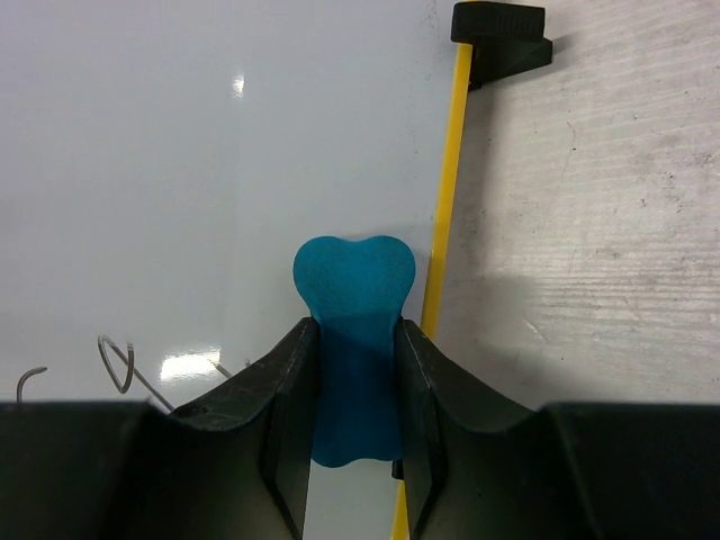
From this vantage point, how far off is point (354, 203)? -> 7.0 inches
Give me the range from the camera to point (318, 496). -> 8.5 inches
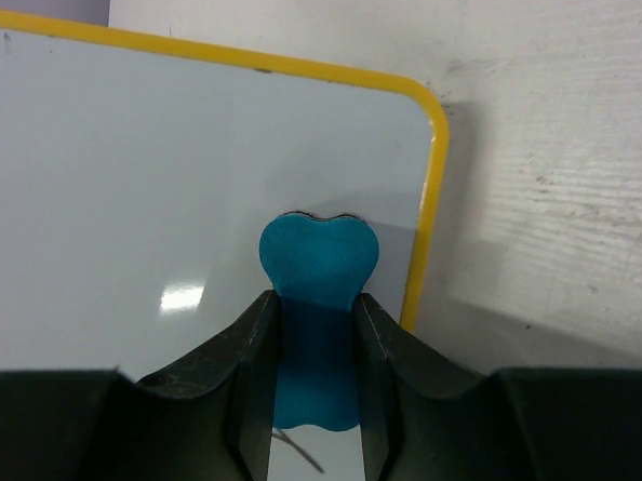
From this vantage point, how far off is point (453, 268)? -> 6.7 inches
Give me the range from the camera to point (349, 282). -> 5.4 inches
